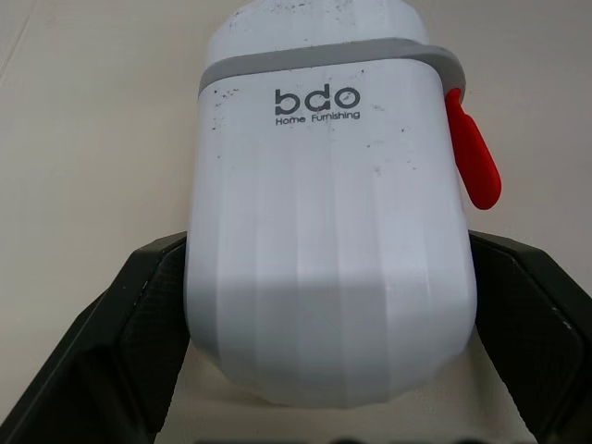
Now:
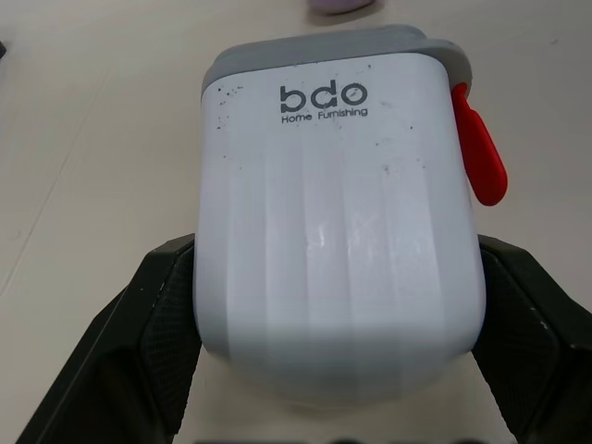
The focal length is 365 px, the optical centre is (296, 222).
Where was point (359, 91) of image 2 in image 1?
moved
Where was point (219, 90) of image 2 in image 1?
moved
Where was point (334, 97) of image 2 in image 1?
moved
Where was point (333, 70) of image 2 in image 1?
moved
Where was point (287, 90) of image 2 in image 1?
moved
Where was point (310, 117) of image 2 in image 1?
moved
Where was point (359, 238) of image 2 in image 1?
moved
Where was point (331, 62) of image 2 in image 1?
moved
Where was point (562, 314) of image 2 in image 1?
on the gripper
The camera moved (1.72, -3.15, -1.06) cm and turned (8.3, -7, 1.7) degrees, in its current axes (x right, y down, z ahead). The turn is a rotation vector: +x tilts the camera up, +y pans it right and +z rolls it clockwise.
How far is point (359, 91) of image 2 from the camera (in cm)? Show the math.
Same point in image 1: it moved, so can't triangulate
Estimated depth: about 8.0 cm
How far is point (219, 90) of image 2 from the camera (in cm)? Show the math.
Same point in image 1: it moved, so can't triangulate
Estimated depth: about 8.7 cm
